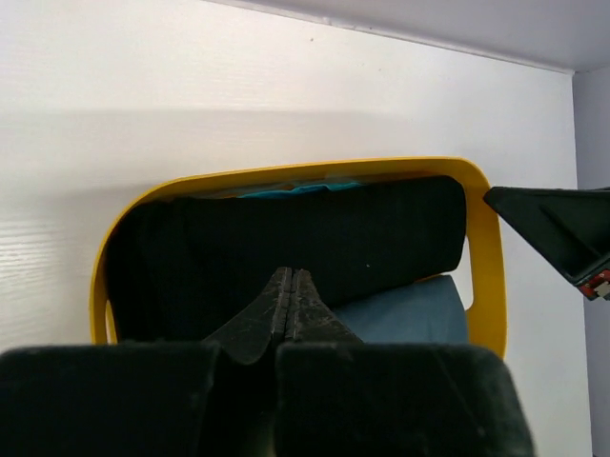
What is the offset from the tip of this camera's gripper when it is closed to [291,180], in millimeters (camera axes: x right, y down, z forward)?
(-5, -52, 99)

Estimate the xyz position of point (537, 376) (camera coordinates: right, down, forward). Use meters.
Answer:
(0.364, 0.227, 0.586)

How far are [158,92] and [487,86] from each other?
0.439m

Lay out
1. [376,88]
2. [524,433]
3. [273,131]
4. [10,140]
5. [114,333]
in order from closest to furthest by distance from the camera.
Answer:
[524,433], [114,333], [10,140], [273,131], [376,88]

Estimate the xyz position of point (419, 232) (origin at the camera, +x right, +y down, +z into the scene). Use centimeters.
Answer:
(9.3, -0.1, 30.8)

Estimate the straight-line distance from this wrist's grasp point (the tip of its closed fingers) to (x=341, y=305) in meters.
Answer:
0.135

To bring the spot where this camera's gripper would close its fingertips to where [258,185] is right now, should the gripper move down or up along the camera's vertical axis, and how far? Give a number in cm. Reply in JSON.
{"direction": "up", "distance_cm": 4.8}

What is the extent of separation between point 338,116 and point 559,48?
396 mm

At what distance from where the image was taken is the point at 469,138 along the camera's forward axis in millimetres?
490

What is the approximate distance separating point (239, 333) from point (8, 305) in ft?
0.781

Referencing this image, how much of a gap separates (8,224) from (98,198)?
0.055m

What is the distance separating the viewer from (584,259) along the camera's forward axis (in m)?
0.244

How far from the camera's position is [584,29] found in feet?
1.582

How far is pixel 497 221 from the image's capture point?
1.049ft

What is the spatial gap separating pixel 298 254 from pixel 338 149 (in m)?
0.167

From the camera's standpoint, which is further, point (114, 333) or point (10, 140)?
point (10, 140)

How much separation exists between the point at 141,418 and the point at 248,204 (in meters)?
0.210

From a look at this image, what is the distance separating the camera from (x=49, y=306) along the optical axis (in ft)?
0.817

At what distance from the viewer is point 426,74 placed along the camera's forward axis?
44.6 cm

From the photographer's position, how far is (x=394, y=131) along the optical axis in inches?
16.46

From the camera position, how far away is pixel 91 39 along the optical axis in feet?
0.858

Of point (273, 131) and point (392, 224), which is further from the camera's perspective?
point (273, 131)

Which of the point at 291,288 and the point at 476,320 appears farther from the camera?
the point at 476,320

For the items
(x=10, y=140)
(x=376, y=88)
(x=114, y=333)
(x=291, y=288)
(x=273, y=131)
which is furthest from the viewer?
(x=376, y=88)

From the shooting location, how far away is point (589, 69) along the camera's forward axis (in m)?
0.636

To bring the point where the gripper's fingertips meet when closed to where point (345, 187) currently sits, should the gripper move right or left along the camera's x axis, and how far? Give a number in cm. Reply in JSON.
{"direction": "right", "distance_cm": 3.5}

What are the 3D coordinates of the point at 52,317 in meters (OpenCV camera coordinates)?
(-0.173, 0.057, 0.250)
